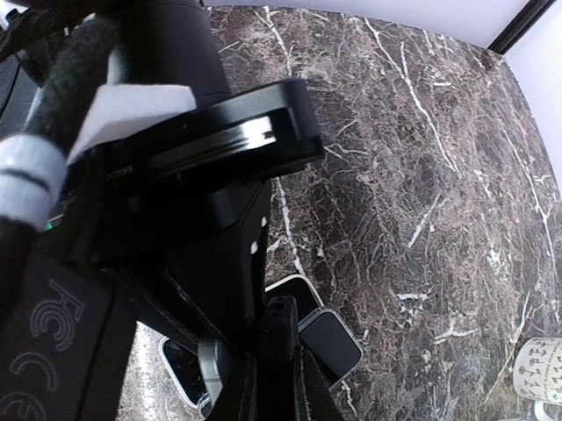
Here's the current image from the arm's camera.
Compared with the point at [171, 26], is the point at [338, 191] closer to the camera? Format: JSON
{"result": false}

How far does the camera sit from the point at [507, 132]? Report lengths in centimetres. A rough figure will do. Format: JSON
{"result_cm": 38}

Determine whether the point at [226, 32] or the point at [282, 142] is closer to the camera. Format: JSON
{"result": "point at [282, 142]"}

